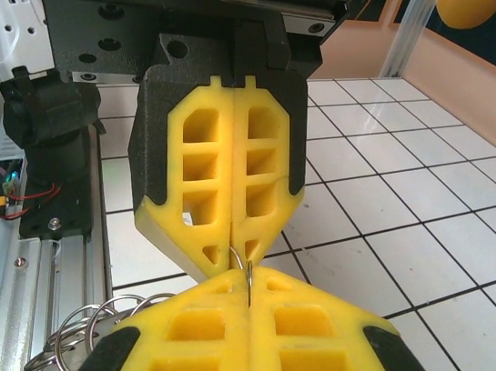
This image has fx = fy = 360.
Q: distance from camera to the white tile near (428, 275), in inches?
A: 16 inches
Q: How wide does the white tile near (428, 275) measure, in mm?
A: 93 millimeters
